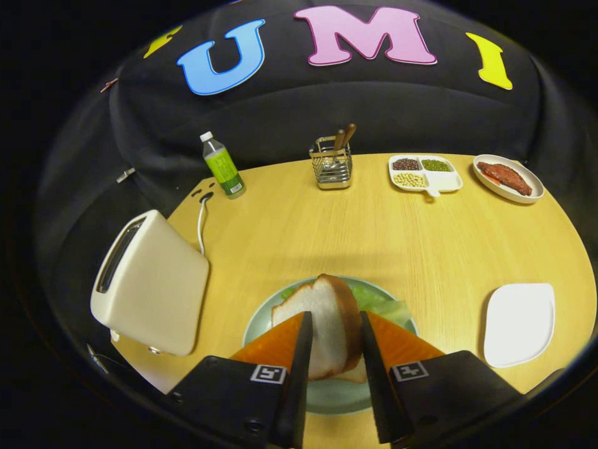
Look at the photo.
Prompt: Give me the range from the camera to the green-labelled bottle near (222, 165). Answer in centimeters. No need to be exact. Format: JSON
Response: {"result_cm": 49}

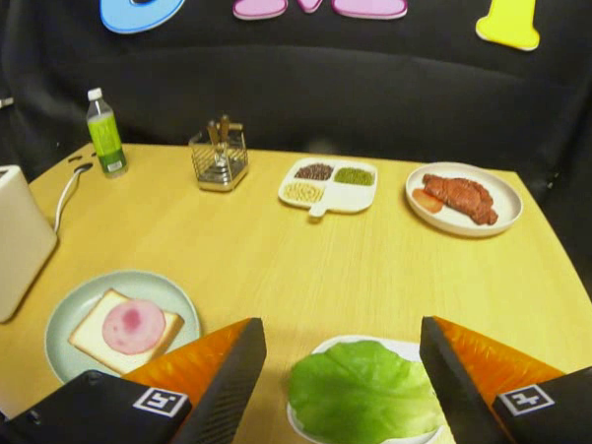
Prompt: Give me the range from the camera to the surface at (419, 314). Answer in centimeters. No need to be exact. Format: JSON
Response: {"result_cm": 33}

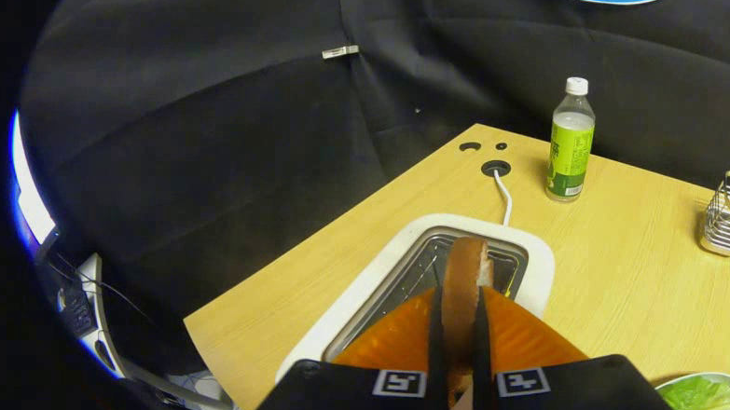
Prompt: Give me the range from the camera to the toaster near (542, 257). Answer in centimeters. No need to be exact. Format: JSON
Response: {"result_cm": 16}

